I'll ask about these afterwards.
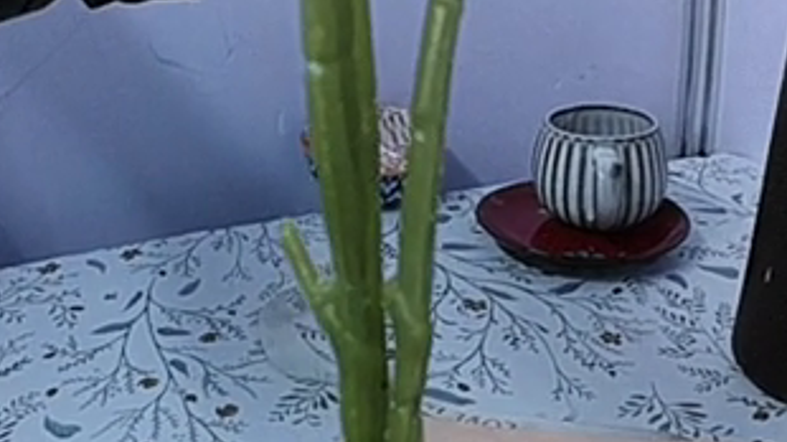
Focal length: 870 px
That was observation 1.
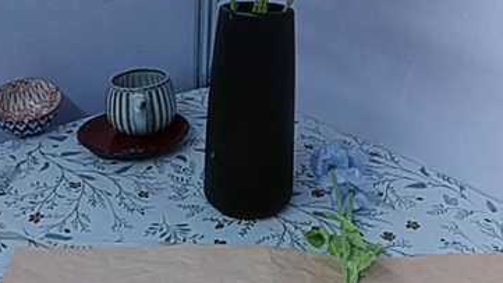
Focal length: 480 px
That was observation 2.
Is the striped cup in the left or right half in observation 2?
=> Left
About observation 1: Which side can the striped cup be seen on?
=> Right
